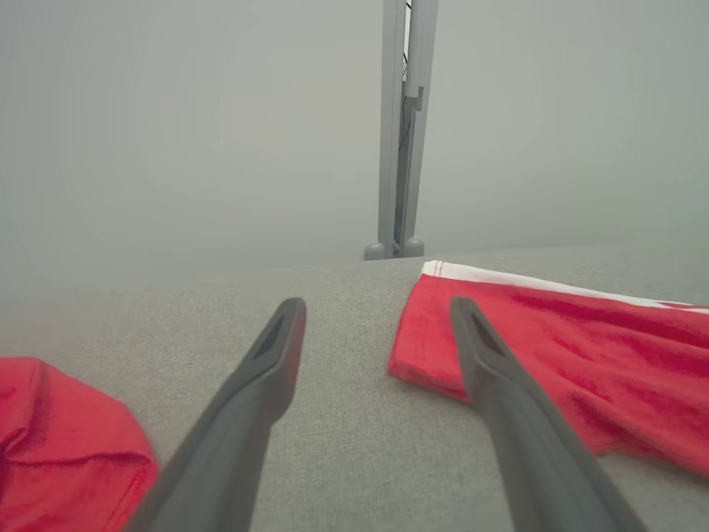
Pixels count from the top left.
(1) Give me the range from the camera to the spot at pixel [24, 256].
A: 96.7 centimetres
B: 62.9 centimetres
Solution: B
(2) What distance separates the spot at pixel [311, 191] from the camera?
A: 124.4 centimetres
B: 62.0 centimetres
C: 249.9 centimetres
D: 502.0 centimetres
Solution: B
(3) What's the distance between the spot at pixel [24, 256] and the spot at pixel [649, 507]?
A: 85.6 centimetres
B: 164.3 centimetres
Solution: A
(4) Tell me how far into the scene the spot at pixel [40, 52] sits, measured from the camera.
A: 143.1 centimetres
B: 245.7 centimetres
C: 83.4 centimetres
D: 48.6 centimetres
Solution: D
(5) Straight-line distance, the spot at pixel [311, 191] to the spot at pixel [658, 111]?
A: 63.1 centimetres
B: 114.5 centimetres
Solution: A
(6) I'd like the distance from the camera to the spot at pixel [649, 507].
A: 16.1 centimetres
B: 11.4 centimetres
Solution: A
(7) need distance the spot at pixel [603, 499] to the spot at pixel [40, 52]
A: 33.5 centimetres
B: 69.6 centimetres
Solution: B
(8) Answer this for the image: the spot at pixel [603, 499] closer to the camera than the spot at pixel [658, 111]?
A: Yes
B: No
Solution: A
